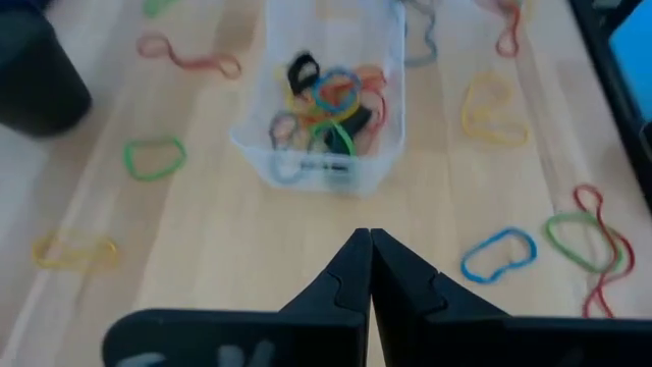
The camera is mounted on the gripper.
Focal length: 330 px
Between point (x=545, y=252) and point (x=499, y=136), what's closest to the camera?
point (x=545, y=252)

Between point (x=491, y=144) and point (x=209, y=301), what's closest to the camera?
point (x=209, y=301)

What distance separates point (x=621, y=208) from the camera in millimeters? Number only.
317

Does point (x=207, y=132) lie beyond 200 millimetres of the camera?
Yes.

